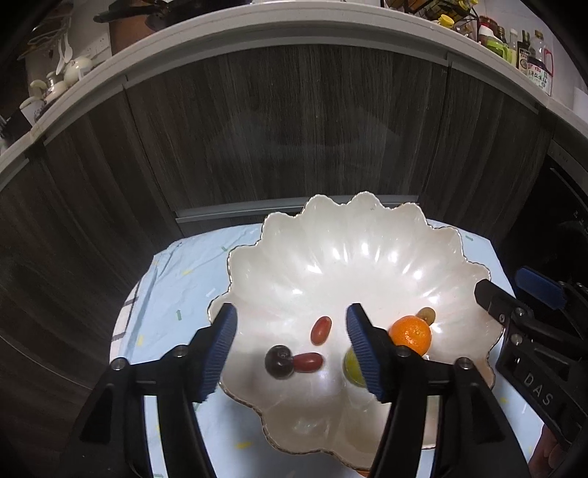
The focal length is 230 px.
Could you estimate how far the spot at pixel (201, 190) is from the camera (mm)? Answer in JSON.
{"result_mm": 443}
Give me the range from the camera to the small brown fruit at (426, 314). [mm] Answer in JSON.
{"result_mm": 208}
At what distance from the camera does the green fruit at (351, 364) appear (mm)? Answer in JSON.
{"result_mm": 174}
